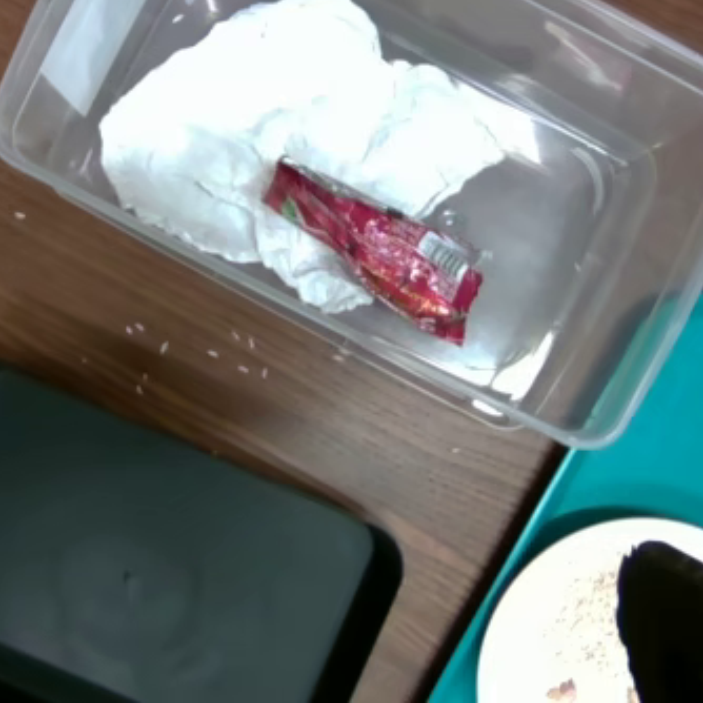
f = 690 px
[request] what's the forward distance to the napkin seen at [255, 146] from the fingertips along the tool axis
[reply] 31.3 cm
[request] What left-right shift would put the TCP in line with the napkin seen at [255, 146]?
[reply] 2.5 cm left
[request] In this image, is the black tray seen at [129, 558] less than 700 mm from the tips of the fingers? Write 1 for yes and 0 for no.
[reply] 1
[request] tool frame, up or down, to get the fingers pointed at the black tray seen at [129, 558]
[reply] down
